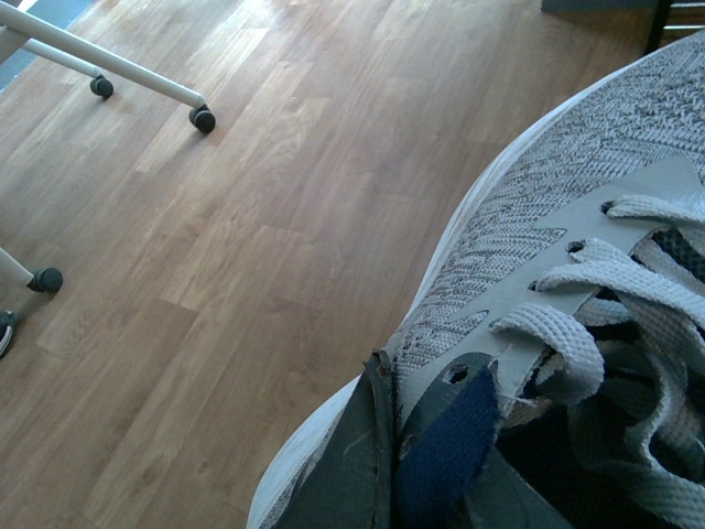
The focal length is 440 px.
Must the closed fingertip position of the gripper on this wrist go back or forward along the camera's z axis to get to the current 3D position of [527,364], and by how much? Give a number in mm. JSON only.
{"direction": "back", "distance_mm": 26}

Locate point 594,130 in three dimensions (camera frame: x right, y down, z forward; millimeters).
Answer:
(66, -38, 119)

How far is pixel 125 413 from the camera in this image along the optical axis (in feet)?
2.321

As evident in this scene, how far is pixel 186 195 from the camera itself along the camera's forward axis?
929 millimetres

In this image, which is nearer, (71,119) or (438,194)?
(438,194)

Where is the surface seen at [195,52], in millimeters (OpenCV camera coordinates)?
(-444, -619, 1238)

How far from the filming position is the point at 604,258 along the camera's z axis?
8.7cm

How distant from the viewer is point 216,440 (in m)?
0.628

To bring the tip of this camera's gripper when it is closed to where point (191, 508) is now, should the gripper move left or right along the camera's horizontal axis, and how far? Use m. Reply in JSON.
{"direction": "left", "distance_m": 0.226}

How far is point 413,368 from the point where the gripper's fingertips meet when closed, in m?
0.018

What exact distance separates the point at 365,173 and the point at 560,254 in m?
0.714

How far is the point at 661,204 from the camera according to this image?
89 mm

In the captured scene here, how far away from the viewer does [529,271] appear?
93 millimetres

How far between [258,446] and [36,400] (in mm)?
479

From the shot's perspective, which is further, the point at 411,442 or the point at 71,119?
the point at 71,119

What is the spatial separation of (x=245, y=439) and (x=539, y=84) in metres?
0.743

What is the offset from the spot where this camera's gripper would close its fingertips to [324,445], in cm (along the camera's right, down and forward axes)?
(-1.6, 2.2, 0.8)

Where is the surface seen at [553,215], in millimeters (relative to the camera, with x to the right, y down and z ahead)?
(47, -13, 103)

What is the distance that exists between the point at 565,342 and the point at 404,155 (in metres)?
0.734

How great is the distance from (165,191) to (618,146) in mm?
985

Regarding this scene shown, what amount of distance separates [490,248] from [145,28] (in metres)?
1.688

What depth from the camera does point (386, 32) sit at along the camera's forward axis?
3.287 feet

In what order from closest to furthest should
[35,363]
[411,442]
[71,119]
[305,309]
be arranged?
[411,442]
[305,309]
[35,363]
[71,119]

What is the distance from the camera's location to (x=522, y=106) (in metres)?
0.739

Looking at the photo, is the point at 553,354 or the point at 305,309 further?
the point at 305,309

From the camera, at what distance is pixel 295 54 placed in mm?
1074

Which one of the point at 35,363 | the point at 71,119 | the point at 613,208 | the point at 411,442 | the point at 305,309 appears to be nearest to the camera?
the point at 411,442
